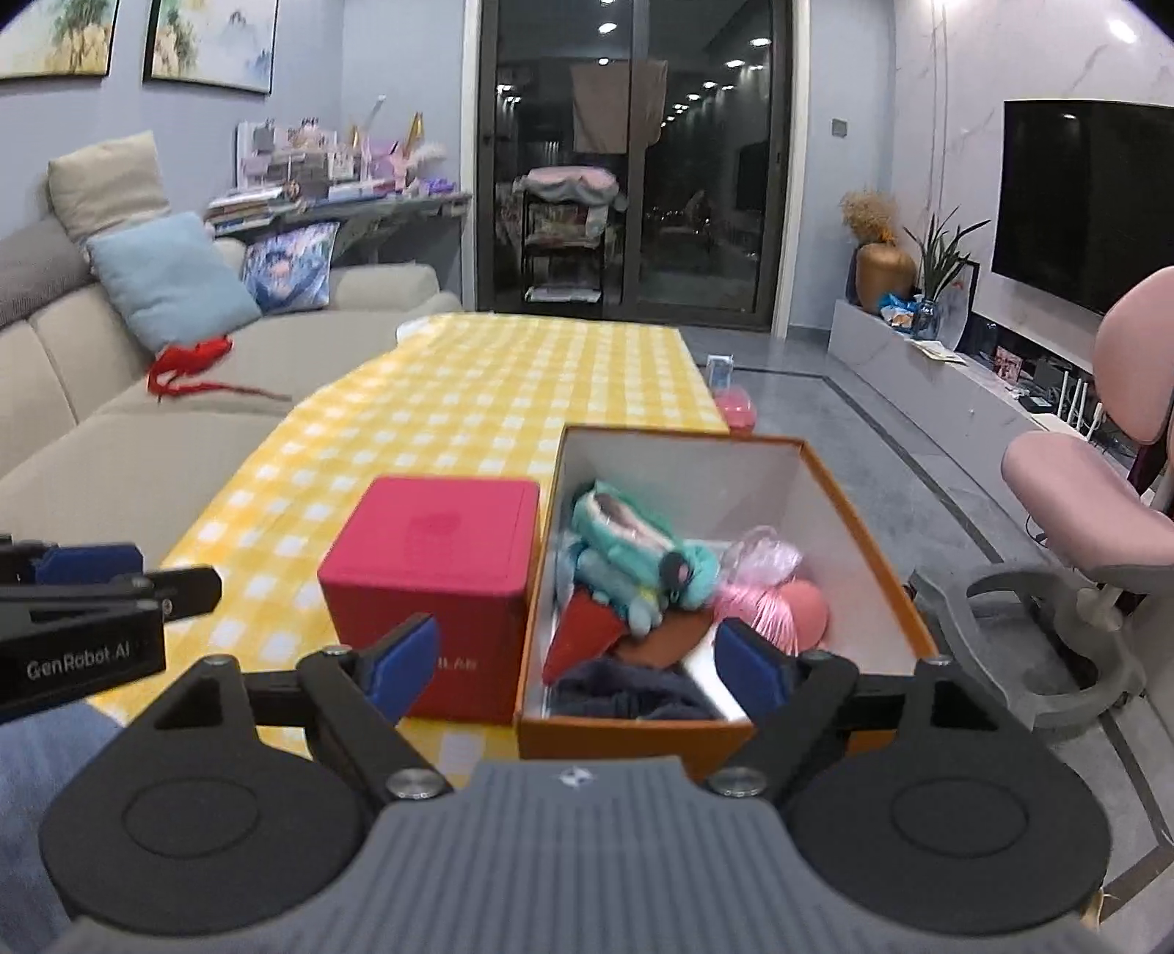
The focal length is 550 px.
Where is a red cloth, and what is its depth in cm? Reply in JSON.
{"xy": [177, 362], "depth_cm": 84.5}
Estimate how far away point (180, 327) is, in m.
0.991
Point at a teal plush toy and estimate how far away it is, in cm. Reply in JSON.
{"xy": [637, 544], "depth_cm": 38.8}
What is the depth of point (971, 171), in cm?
152.3
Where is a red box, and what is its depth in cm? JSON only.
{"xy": [446, 548], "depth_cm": 30.2}
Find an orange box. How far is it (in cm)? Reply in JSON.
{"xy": [715, 485], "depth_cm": 47.8}
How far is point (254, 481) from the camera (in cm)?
57.1
